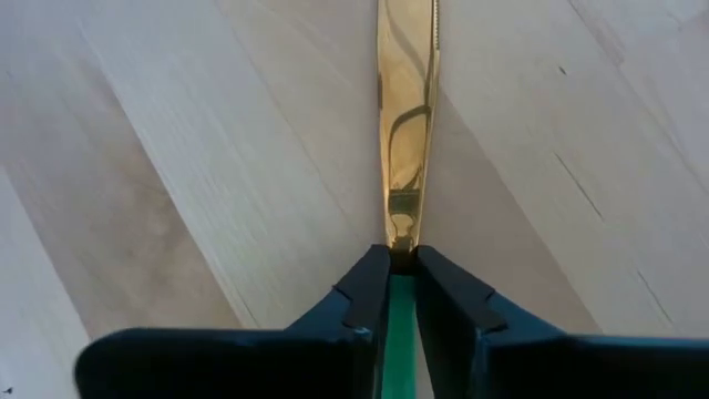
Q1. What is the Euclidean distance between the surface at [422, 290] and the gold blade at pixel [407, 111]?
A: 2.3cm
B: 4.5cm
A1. B

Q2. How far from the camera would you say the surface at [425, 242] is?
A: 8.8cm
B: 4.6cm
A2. A

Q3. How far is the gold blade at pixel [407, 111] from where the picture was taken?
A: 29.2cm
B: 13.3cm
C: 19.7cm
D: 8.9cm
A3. D

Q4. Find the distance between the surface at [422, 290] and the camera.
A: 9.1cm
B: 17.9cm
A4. A

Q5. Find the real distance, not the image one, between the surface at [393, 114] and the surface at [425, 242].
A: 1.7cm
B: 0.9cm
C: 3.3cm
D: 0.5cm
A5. C

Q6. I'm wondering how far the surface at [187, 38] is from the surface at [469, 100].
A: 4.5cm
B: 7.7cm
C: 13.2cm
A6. B

